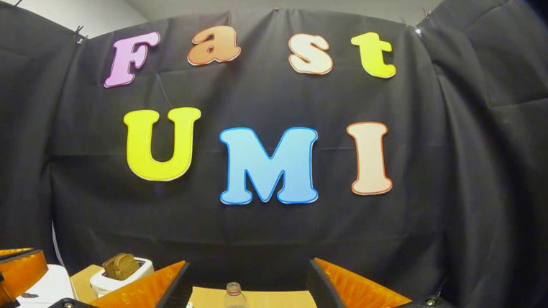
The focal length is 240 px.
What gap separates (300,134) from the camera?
836mm

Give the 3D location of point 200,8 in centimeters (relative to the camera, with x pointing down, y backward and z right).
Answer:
(-172.2, -184.4, -69.4)

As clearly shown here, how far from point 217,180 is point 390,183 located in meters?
0.654

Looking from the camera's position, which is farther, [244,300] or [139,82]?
[139,82]

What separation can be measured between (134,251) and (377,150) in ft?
3.512

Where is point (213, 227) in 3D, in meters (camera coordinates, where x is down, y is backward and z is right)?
(0.301, -0.772, -0.212)

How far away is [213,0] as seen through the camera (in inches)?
68.21

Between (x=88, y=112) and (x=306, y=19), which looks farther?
(x=306, y=19)

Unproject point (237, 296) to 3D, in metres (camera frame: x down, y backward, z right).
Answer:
(0.344, -0.399, -0.068)

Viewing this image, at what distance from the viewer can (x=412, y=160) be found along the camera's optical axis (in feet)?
2.666

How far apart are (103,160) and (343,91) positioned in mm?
1028

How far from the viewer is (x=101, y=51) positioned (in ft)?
2.595

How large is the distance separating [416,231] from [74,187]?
1.454 metres

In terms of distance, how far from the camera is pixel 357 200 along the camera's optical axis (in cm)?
79.5

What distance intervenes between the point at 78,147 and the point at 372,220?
1252 mm

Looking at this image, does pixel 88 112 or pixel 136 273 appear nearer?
pixel 136 273

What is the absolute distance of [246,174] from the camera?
809mm

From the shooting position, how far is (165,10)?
1784 mm

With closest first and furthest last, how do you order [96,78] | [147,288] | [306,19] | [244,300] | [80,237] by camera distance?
[147,288]
[244,300]
[80,237]
[96,78]
[306,19]

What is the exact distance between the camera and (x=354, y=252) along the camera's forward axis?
29.74 inches

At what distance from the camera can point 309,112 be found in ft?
2.810

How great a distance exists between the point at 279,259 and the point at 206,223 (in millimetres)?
308

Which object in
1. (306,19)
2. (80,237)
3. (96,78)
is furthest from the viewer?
(306,19)
